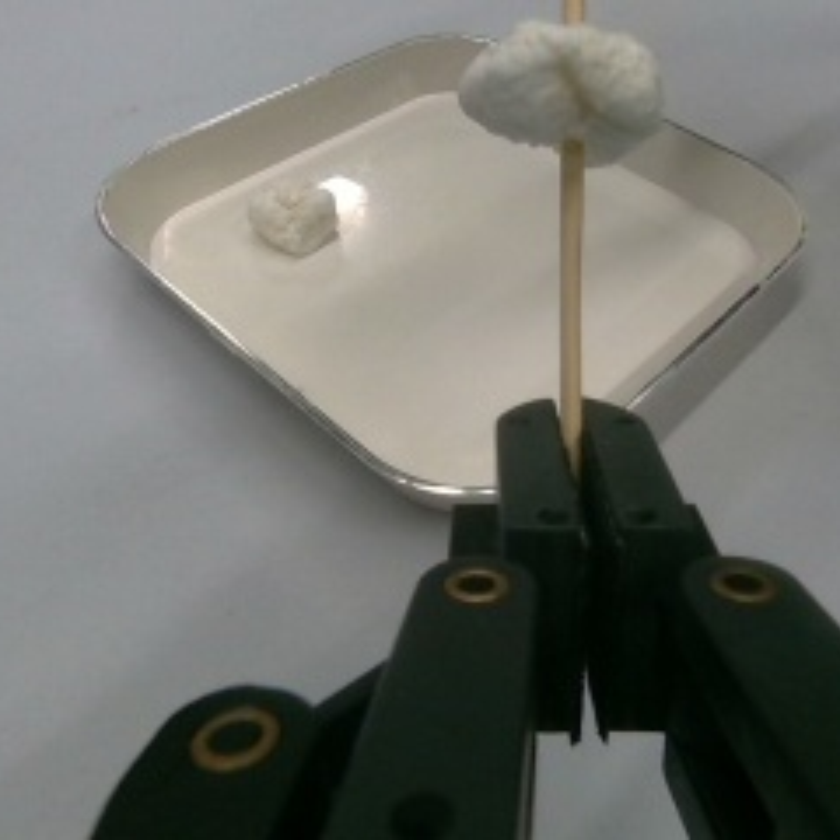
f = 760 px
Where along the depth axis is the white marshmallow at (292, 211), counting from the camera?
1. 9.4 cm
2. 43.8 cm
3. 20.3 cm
3

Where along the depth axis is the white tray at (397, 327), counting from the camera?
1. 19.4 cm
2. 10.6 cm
1

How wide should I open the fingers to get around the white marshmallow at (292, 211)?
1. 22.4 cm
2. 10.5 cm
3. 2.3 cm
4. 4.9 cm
3

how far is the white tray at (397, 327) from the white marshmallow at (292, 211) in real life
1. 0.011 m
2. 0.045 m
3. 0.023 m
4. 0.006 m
2

